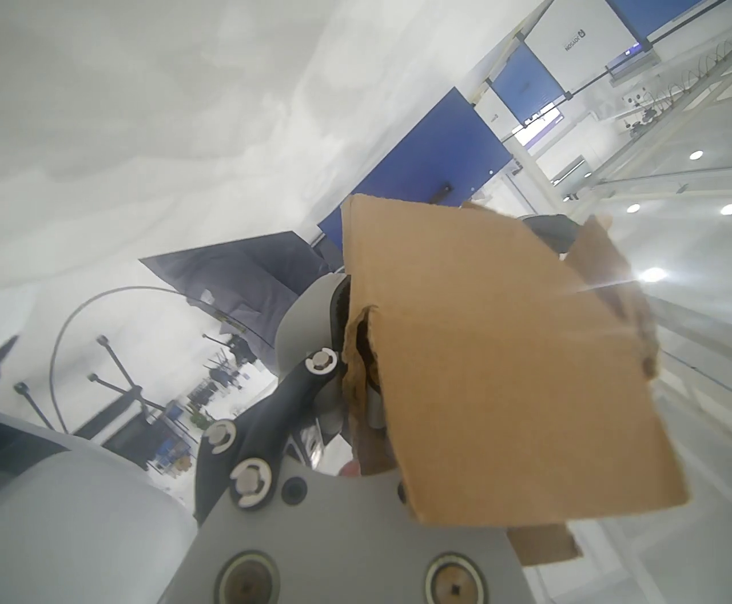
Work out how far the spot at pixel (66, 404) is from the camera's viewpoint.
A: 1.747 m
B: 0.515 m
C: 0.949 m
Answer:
A
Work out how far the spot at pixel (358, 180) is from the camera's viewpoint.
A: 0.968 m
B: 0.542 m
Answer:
B
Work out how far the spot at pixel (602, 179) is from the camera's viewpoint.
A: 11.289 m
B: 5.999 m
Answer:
B
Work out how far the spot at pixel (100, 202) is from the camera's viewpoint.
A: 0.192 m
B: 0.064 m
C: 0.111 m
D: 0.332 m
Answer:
C
